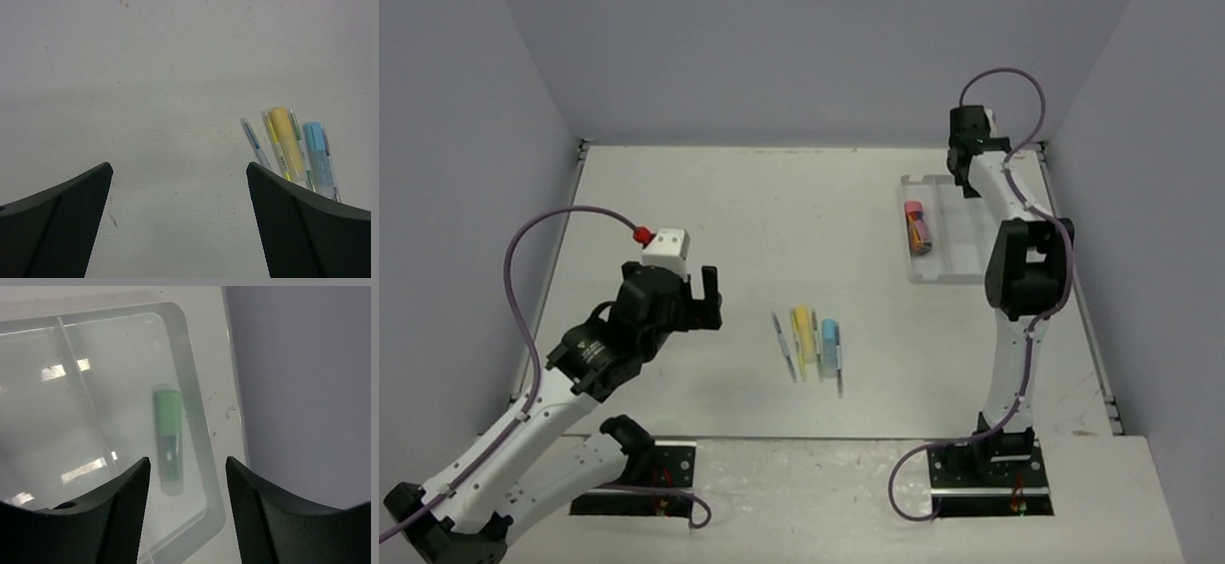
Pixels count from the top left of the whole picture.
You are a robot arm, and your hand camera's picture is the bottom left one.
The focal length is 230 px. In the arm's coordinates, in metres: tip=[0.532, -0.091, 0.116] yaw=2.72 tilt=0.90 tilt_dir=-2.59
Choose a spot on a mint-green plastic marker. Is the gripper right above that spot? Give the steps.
Mint-green plastic marker: at (169, 442)
Spot straight below the gripper: (132, 433)
Gap right in the image ~ 0.038 m
Gap up in the image ~ -0.014 m
Image right, in the arm's axes = (cos(yaw), sin(yaw)) = (cos(2.72), sin(2.72)) = (-0.912, 0.409)
Image up, in the arm's axes = (-sin(yaw), cos(yaw)) = (-0.409, -0.912)
Move = gap right * image right + gap up * image up = 0.038 * (-0.912, 0.409) + (-0.014) * (-0.409, -0.912) = (-0.029, 0.028) m
New position = tip + move = (0.532, -0.091) + (-0.029, 0.028) = (0.503, -0.063) m
Distance to move = sqrt((-0.029)**2 + 0.028**2) = 0.040 m
Lined up (within 0.02 m)? 0.040 >= 0.02, so no
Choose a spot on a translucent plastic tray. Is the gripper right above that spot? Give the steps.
Translucent plastic tray: at (194, 401)
Spot straight below the gripper: (132, 433)
Gap right in the image ~ 0.062 m
Gap up in the image ~ 0.030 m
Image right, in the arm's axes = (cos(yaw), sin(yaw)) = (cos(2.72), sin(2.72)) = (-0.912, 0.409)
Image up, in the arm's axes = (-sin(yaw), cos(yaw)) = (-0.409, -0.912)
Move = gap right * image right + gap up * image up = 0.062 * (-0.912, 0.409) + 0.030 * (-0.409, -0.912) = (-0.069, -0.002) m
New position = tip + move = (0.532, -0.091) + (-0.069, -0.002) = (0.463, -0.093) m
Distance to move = sqrt((-0.069)**2 + (-0.002)**2) = 0.069 m
Lined up (within 0.02 m)? 0.069 >= 0.02, so no
